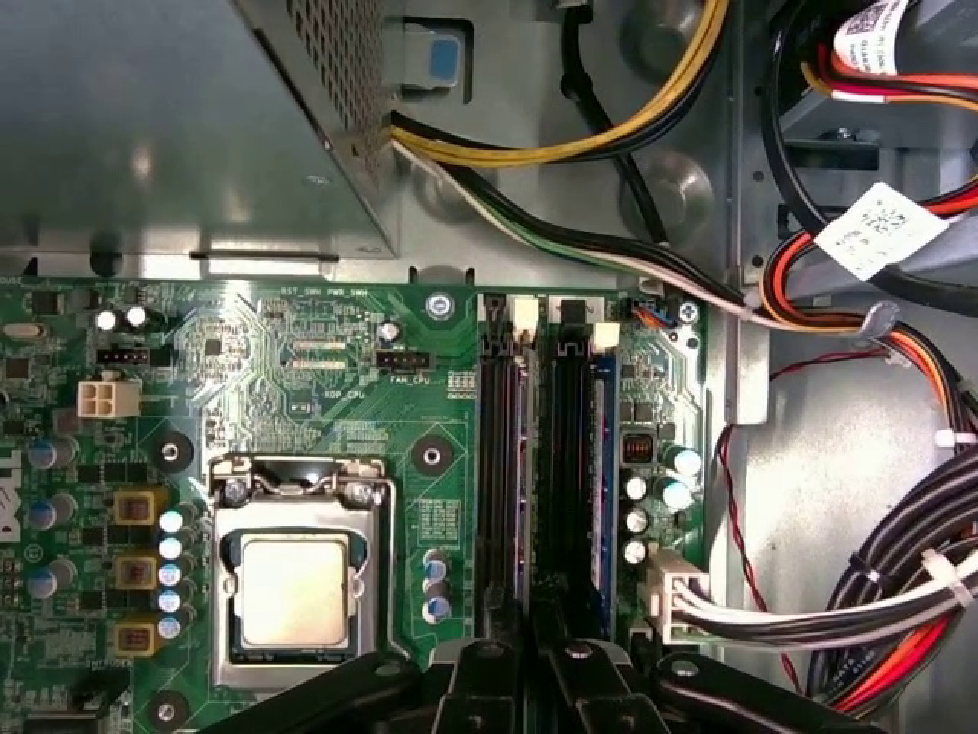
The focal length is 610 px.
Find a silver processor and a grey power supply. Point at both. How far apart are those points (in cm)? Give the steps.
Silver processor: at (289, 587), depth ≈ 16.9 cm
Grey power supply: at (152, 124), depth ≈ 8.5 cm
Gap across the image ≈ 9.5 cm
Depth gap = 16.9 - 8.5 = 8.4 cm
Total distance = √(gap across the image² + depth gap²) = √(9.5² + 8.4²) = 12.7 cm
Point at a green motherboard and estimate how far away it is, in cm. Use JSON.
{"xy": [306, 352], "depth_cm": 17.5}
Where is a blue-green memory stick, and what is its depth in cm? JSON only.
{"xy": [602, 459], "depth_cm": 15.5}
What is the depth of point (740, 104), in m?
0.184
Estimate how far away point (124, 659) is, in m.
0.173
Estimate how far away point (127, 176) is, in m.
0.108
